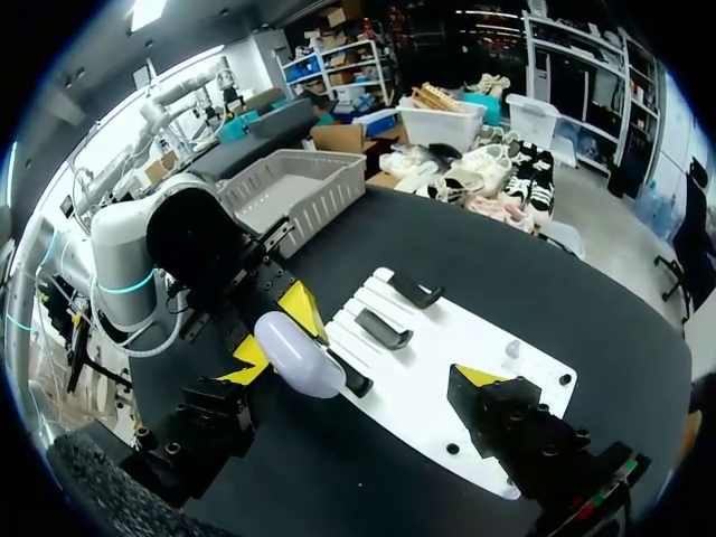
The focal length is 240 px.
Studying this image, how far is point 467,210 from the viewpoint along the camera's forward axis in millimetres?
370

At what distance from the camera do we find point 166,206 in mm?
111

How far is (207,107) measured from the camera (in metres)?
1.148

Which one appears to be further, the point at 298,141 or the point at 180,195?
the point at 298,141

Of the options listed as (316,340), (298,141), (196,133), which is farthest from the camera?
(196,133)

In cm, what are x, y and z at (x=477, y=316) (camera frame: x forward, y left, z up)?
(24.9, -13.2, -4.1)

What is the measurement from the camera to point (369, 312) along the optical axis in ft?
0.832

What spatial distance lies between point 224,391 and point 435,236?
34.3cm

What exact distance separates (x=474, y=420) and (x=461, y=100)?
5.085 ft

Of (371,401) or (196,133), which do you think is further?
(196,133)

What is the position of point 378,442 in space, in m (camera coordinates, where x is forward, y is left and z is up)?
(0.199, -0.016, -0.164)

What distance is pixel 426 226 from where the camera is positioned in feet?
1.196

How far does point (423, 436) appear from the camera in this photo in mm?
187

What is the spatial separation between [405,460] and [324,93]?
4487 millimetres

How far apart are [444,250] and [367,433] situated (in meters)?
0.262

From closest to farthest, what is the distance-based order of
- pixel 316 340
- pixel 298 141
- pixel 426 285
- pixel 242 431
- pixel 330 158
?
pixel 242 431 → pixel 316 340 → pixel 426 285 → pixel 330 158 → pixel 298 141

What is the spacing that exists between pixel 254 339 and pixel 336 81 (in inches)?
162.80

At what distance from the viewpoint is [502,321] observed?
0.802ft

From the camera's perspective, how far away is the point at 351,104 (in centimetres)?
267.8

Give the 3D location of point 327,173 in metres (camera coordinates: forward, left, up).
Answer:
(0.508, 0.084, 0.250)

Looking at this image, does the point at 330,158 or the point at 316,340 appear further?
the point at 330,158

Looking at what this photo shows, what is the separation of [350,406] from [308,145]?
4.764 ft

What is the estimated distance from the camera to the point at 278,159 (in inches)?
22.66
